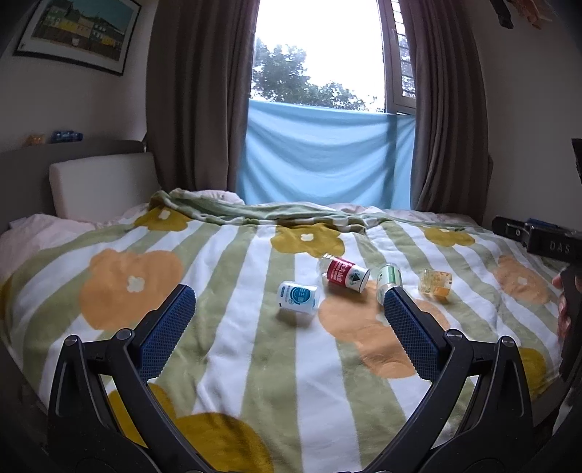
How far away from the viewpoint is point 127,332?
6.3 centimetres

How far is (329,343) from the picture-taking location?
339mm

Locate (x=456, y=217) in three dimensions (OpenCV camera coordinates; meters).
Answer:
(0.966, -0.040, 1.049)

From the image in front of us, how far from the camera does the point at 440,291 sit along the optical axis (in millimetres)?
432

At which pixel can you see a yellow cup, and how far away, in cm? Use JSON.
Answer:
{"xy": [435, 285], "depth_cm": 43.7}

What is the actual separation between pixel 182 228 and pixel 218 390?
577mm

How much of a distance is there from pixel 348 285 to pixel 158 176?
3.633 feet

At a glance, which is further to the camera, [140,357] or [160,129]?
[160,129]

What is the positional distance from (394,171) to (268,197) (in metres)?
0.798

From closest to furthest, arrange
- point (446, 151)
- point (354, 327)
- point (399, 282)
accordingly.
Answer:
point (354, 327), point (399, 282), point (446, 151)

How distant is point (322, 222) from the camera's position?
0.827 meters

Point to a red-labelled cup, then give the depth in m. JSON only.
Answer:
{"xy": [344, 273], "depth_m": 0.489}

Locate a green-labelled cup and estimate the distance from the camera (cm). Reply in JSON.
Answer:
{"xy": [388, 278], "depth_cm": 43.8}

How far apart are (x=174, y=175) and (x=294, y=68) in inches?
36.77

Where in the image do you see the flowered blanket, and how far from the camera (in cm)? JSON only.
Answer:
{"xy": [232, 364], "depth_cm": 28.6}

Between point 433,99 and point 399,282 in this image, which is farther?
point 433,99

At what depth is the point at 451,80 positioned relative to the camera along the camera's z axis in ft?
2.901

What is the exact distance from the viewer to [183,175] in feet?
3.653

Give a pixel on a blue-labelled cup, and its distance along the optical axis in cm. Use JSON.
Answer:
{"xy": [298, 298], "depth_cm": 40.2}

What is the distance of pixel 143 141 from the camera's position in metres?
1.021

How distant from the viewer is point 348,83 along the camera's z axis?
1.147 m

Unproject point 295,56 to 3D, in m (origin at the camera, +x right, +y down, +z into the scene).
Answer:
(0.030, -1.007, 1.082)
